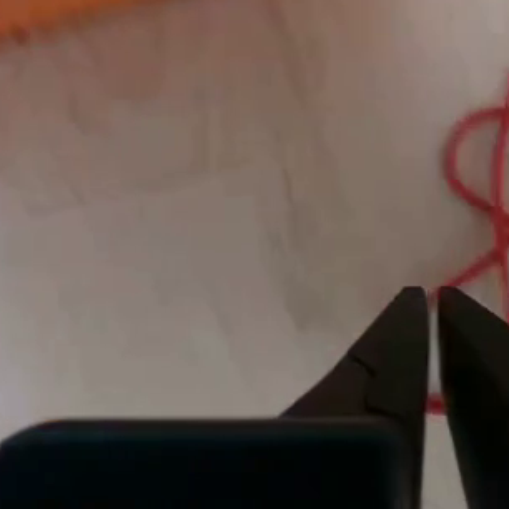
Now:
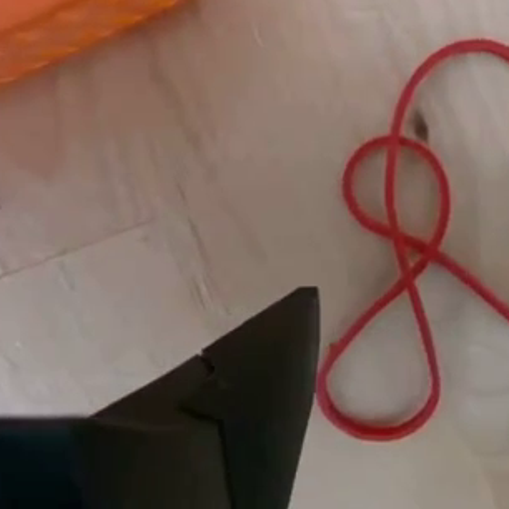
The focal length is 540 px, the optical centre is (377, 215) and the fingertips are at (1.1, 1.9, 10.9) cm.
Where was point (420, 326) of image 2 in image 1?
[506, 302]
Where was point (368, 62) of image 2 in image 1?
[488, 33]
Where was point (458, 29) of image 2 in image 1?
out of view
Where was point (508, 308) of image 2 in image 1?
out of view
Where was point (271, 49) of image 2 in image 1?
[395, 6]
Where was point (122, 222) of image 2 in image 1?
[211, 161]
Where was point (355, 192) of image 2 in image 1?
[457, 161]
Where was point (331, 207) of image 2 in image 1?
[429, 171]
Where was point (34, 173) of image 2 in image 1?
[125, 99]
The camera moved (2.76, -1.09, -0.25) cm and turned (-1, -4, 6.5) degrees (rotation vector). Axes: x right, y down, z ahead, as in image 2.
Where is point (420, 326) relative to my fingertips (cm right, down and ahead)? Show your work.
Match in image 1: (506, 302)
Lens distortion: small
Corrected for the turn = (506, 302) rotated by (1, 4, -6.5) degrees = (555, 276)
Parallax in x = 555 - 420 = 135 px
Pixels from centre = 555 - 377 = 178 px
Depth = (focal length * move right - pixels from centre * move ahead) / parallax = (540 * 2.76 - 178 * (-0.25)) / 135 = (1490.4 - (-44.5)) / 135 = 1534.9 / 135 = 11.4 cm
Right of the camera = (x - centre x) * depth / focal length = (420 - 377) * 11.4 / 540 = 0.9 cm
Down from the camera = (y - centre y) * depth / focal length = (326 - 215) * 11.4 / 540 = 2.3 cm
Offset = (right, down, depth) - fingertips = (0.9, 2.3, 11.4) - (1.1, 1.9, 10.9) = (-0.2, 0.4, 0.5) cm
Would closing now pinch that exact spot? yes
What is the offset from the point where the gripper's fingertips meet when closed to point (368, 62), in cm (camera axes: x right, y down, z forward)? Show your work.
Match in image 1: (488, 33)
Lens distortion: small
Corrected for the turn = (488, 33) rotated by (1, 4, -6.5) degrees = (506, 6)
Parallax in x = 506 - 368 = 138 px
Pixels from centre = 506 - 377 = 129 px
Depth = (focal length * move right - pixels from centre * move ahead) / parallax = (540 * 2.76 - 129 * (-0.25)) / 138 = (1490.4 - (-32.25)) / 138 = 1522.65 / 138 = 11.0 cm
Right of the camera = (x - centre x) * depth / focal length = (368 - 377) * 11.0 / 540 = -0.2 cm
Down from the camera = (y - centre y) * depth / focal length = (62 - 215) * 11.0 / 540 = -3.1 cm
Offset = (right, down, depth) - fingertips = (-0.2, -3.1, 11.0) - (1.1, 1.9, 10.9) = (-1.3, -5.0, 0.1) cm
Would closing now pinch that exact spot? no
